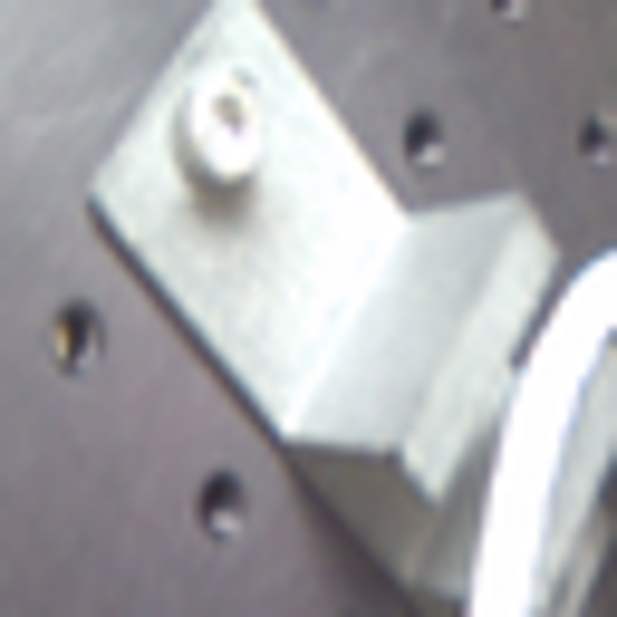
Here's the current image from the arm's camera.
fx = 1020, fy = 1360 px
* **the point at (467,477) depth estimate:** 5 inches.
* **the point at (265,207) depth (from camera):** 5 inches.
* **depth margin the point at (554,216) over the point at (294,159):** 1 inch.
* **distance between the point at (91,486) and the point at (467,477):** 2 inches.
